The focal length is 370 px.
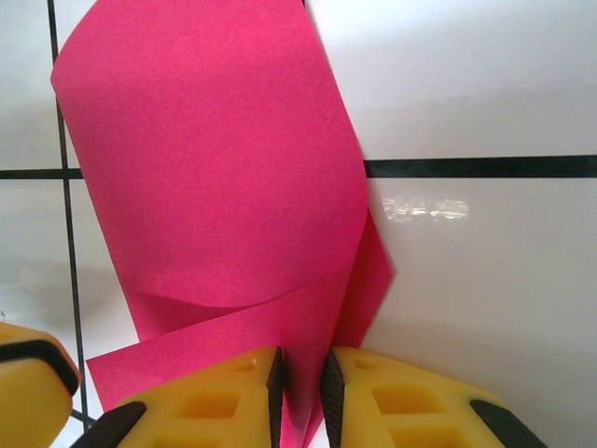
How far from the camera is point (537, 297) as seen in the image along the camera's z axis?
0.228 ft

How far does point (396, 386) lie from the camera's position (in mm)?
70

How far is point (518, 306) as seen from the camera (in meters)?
0.071

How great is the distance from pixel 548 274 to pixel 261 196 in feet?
0.213

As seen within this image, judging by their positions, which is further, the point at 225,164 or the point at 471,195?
the point at 225,164

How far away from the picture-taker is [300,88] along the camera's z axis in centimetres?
8.7

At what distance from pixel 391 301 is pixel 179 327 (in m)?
0.071

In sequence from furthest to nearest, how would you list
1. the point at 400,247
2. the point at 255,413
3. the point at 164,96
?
the point at 164,96 → the point at 400,247 → the point at 255,413

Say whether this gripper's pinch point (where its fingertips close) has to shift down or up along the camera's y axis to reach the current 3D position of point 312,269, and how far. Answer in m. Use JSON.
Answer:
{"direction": "up", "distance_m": 0.024}

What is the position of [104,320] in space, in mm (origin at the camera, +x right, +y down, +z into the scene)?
(-73, 35, 137)

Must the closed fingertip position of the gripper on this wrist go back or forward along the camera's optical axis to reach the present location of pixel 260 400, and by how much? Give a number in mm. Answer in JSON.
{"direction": "back", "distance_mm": 28}

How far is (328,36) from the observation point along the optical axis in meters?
0.083

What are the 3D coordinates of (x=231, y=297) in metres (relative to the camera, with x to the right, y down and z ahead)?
(-0.019, 0.020, 0.105)

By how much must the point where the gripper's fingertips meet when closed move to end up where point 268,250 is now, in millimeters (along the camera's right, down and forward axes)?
(-10, -28, 4)

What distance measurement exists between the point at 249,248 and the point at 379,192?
1.52 inches

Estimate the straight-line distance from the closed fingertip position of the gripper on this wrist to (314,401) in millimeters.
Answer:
11

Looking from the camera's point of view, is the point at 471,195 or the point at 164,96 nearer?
the point at 471,195

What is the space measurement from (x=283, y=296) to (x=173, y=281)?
1.62 inches

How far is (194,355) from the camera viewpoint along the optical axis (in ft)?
0.369

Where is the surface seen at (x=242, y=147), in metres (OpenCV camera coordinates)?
(-0.015, -0.021, 0.097)

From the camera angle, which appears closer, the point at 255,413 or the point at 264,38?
the point at 255,413

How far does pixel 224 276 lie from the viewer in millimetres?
106

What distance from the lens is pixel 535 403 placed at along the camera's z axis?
7.2cm

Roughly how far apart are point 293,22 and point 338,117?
25 millimetres

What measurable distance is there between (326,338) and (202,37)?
8.5 centimetres

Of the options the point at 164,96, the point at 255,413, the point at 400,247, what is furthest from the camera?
the point at 164,96

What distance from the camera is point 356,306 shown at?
0.087 metres
